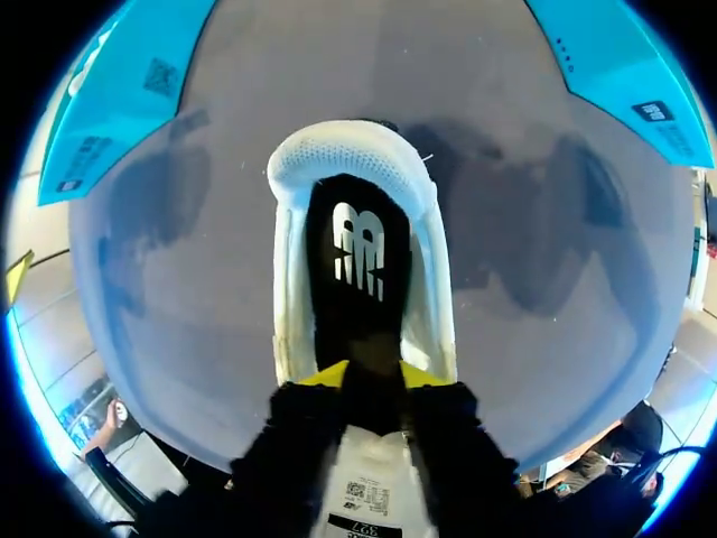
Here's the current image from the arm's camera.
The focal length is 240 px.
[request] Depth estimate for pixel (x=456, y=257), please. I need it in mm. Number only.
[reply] 174
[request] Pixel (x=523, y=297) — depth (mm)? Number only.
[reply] 182
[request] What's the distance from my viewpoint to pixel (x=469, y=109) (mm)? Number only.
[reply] 140
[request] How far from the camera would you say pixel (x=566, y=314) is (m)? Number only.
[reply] 0.186
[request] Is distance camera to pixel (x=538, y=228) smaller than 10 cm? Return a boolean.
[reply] false
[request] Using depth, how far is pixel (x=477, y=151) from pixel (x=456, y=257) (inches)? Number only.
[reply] 3.4
